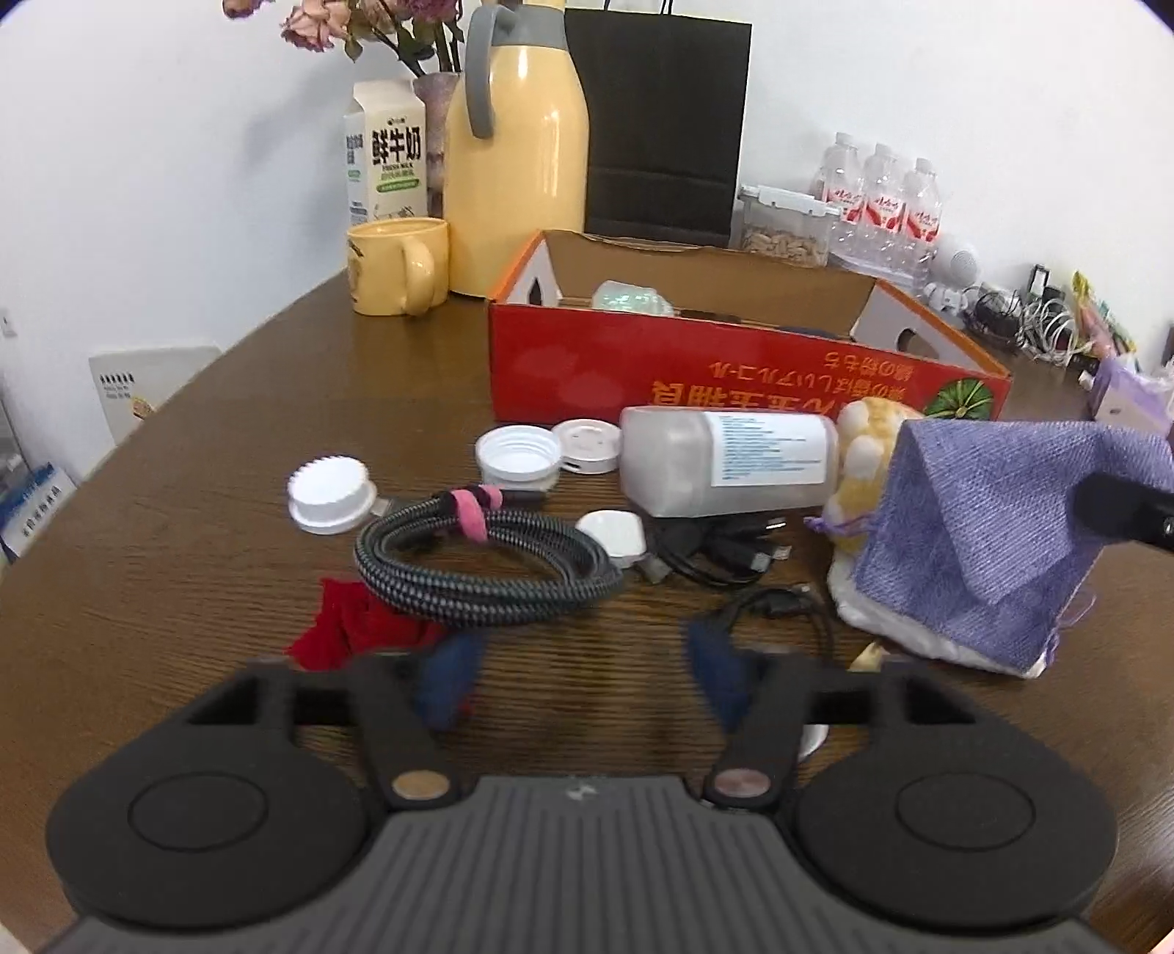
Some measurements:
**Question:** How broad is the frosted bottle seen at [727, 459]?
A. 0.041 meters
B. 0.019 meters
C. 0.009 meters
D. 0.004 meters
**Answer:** A

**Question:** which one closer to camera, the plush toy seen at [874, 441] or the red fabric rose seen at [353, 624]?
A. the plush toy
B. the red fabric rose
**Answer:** B

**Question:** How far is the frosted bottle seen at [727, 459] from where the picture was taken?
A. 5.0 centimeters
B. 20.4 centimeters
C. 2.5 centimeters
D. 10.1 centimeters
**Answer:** B

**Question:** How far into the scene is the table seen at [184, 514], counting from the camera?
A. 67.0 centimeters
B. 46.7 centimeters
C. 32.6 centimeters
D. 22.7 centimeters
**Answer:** D

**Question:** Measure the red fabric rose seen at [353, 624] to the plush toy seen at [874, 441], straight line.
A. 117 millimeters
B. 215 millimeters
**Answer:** B

